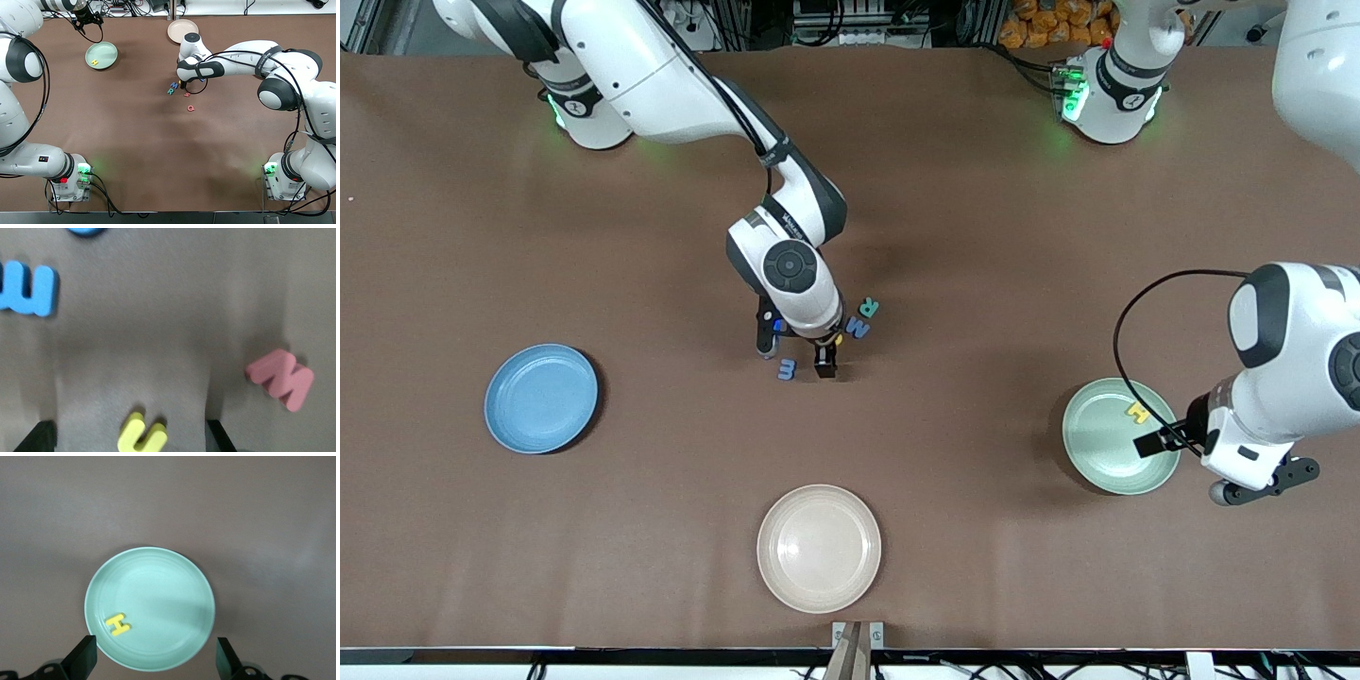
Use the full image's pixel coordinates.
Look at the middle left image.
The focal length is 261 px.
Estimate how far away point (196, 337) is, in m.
0.141
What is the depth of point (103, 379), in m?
0.144
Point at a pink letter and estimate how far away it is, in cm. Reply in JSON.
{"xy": [281, 378], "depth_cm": 13.9}
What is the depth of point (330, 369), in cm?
14.9
